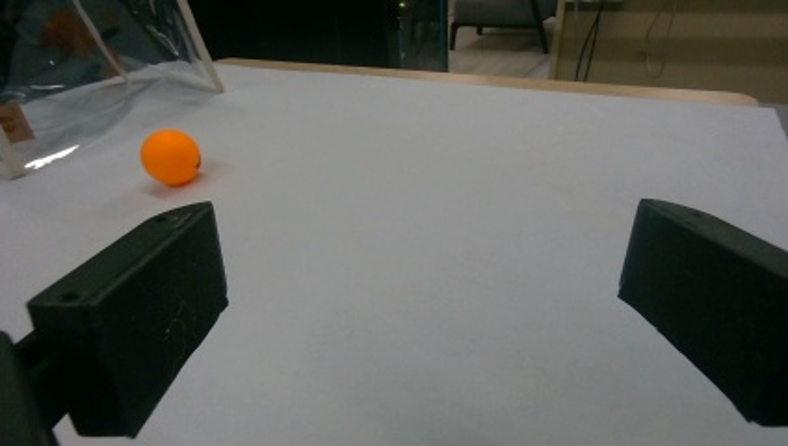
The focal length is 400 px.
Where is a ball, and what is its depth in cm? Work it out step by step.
Location: (173, 157)
Endpoints: (170, 129), (170, 186)
Size in pixels = 186 − 129 = 57 px
True size ≈ 4.2 cm
Depth = focal length × true size / size in pixels = 400 × 4.2 / 57 = 29.5 cm
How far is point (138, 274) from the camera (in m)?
0.062
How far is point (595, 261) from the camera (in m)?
0.196
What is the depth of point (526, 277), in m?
0.191
